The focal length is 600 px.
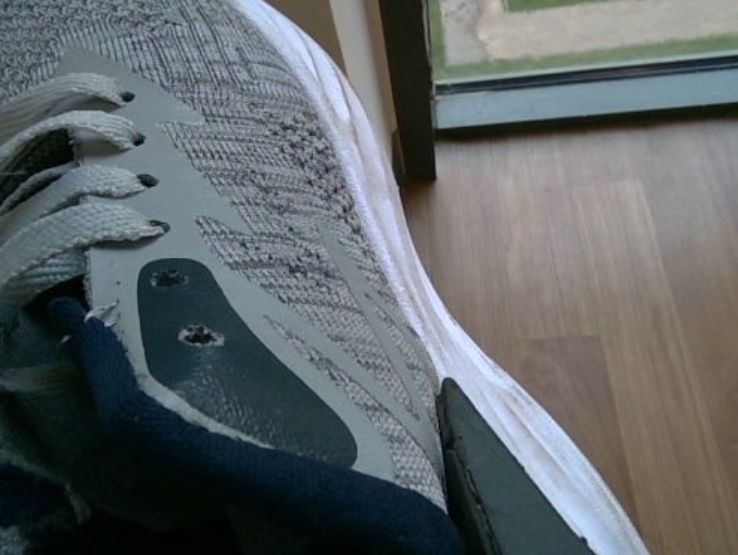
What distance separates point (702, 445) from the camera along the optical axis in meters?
0.661

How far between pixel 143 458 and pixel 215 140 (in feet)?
0.212

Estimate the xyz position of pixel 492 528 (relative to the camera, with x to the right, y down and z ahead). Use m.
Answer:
(0.014, 0.028, 0.065)

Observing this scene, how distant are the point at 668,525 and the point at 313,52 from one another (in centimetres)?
66.6

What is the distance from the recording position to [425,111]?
737 millimetres

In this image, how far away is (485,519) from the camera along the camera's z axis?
2.63 inches

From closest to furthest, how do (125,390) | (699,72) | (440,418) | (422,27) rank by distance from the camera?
1. (125,390)
2. (440,418)
3. (422,27)
4. (699,72)

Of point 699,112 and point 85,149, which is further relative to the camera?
point 699,112

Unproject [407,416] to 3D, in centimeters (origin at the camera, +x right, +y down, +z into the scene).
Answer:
(0.5, 1.9, 8.0)

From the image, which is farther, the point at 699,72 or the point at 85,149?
the point at 699,72

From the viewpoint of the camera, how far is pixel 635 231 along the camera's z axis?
31.35 inches

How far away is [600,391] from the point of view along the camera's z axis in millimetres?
696

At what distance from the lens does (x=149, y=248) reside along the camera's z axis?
3.20 inches

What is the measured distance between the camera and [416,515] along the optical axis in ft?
0.206

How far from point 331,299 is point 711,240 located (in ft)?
2.727

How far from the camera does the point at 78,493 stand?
99 mm

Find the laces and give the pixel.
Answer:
(6, 185)

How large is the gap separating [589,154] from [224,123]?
2.791 feet
